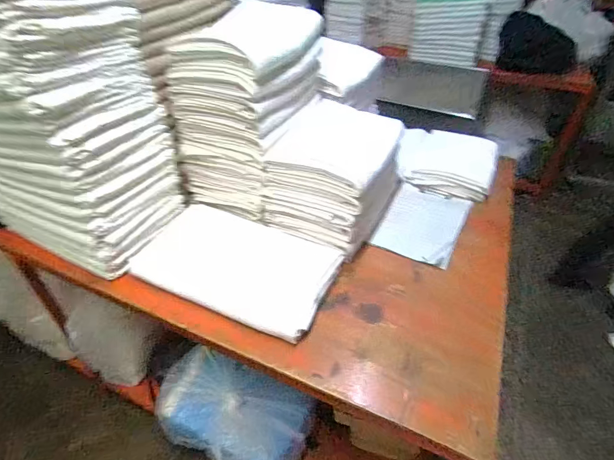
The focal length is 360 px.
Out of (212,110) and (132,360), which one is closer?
(212,110)

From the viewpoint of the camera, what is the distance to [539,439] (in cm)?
133.9

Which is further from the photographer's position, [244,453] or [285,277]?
[244,453]

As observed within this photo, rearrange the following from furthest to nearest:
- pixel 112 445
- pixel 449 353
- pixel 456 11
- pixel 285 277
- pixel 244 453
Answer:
pixel 456 11 > pixel 112 445 > pixel 244 453 > pixel 285 277 > pixel 449 353

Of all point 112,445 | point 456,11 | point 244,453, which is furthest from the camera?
point 456,11

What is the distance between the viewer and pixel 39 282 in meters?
1.088

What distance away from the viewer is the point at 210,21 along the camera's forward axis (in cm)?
100.7

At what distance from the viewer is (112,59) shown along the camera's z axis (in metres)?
0.736

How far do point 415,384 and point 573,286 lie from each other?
1975 millimetres

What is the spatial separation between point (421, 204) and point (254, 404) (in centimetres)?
82.0

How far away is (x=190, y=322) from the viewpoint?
0.782 metres

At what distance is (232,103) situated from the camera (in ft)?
2.819

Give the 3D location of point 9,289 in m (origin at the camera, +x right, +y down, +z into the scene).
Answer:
(-1.125, 0.224, 1.371)

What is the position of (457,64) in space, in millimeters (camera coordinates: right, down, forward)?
(1023, -1126, 2482)

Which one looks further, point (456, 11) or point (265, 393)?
point (456, 11)

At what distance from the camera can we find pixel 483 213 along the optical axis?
3.617 feet

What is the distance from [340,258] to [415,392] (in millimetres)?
332

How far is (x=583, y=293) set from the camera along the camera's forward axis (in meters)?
2.022

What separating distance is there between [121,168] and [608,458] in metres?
1.813

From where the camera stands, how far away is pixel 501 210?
108.2 cm

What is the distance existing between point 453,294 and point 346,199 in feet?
1.044

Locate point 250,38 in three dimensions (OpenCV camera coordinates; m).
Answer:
(-0.153, -0.523, 1.000)

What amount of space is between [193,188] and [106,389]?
930 millimetres
